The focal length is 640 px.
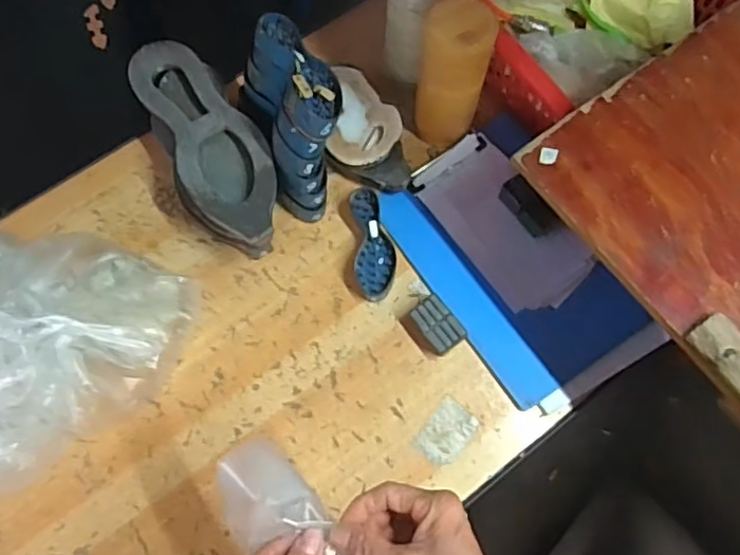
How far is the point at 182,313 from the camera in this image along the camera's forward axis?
0.755 metres

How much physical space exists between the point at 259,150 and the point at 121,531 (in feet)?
1.447

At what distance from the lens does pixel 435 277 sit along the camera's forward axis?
0.792 meters

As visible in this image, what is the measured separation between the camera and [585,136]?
0.605m

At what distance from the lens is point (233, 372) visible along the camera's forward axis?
762 millimetres

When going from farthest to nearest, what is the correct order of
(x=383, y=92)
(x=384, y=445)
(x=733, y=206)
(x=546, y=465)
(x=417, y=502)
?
(x=546, y=465) → (x=383, y=92) → (x=384, y=445) → (x=733, y=206) → (x=417, y=502)

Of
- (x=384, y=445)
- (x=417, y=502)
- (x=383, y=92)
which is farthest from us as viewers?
(x=383, y=92)

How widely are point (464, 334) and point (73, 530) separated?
1.571 ft

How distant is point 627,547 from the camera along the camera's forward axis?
134.8 cm

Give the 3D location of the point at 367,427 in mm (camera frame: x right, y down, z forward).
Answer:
(-3, 169, 740)

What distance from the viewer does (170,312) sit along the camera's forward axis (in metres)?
0.764

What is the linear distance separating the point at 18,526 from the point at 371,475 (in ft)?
1.260

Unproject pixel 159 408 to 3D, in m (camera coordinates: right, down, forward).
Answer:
(-0.240, 0.149, 0.744)

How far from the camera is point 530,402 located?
0.739 m

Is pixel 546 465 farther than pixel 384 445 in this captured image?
Yes

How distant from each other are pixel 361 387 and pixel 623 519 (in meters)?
0.897

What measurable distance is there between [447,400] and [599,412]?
819 mm

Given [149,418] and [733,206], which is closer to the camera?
[733,206]

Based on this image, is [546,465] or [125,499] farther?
[546,465]

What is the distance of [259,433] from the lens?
0.743 meters

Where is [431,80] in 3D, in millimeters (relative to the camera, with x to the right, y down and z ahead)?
(72, -227, 733)

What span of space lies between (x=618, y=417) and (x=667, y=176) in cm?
94.8

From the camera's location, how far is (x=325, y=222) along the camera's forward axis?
815mm
